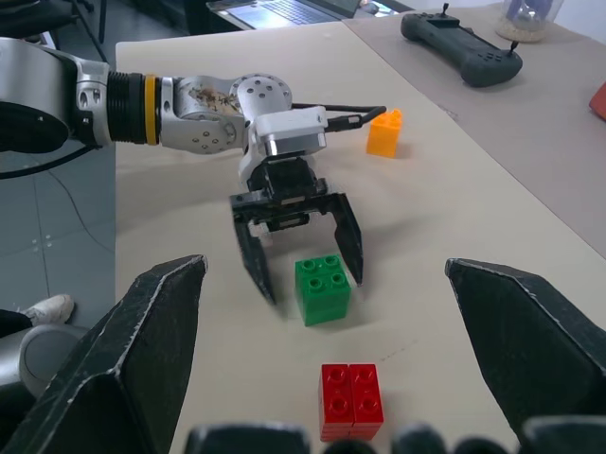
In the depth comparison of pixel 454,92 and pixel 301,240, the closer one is pixel 301,240.
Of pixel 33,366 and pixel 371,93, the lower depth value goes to pixel 33,366.
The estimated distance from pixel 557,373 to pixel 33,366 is 396 mm.
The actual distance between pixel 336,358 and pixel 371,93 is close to 369 mm.
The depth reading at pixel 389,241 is 316 mm.
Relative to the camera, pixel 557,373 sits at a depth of 64 mm.
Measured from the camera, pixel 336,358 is 248 mm away.
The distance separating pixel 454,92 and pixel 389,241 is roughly 302 mm.
